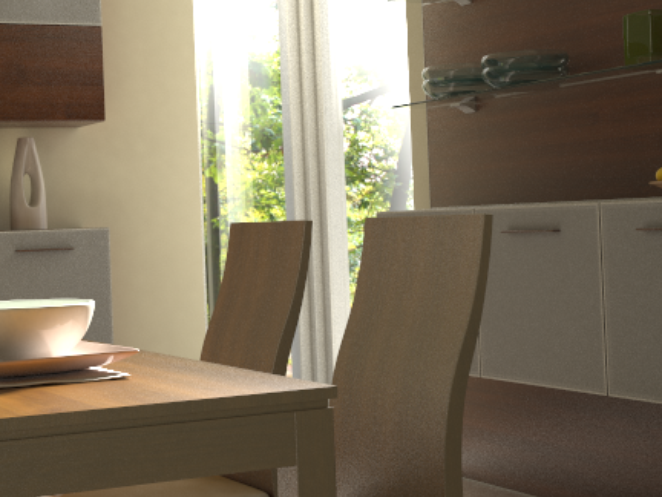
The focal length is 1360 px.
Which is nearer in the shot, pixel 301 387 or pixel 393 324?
pixel 301 387

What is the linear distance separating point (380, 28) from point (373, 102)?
33 centimetres

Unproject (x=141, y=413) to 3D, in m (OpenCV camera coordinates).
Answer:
(-0.24, 0.21, 1.73)

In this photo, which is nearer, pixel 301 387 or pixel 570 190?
pixel 301 387

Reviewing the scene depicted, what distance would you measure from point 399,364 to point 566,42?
2.57 meters

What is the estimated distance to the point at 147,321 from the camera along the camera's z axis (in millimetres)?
6006

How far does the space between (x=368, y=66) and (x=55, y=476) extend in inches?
181

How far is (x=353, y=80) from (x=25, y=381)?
172 inches

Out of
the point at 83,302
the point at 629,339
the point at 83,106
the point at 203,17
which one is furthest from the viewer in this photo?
the point at 203,17

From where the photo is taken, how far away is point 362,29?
6135 mm

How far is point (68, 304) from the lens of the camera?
2204mm

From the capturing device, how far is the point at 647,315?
395 cm

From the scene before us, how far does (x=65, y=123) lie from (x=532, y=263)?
7.16 ft

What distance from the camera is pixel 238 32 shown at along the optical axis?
6358 millimetres

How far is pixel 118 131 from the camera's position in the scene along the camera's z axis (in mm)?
5935

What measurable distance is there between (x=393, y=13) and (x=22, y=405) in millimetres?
4390

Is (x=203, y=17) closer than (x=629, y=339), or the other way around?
(x=629, y=339)

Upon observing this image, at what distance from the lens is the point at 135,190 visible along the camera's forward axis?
598 centimetres

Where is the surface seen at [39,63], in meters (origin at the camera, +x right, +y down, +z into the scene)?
(-1.18, -0.75, 5.40)

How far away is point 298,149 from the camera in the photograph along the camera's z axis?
21.3 feet

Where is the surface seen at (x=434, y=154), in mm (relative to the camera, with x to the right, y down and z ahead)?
(402, -372, 5413)

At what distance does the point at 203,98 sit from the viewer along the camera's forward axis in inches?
247

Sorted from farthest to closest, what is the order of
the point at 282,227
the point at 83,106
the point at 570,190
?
the point at 83,106 > the point at 570,190 > the point at 282,227
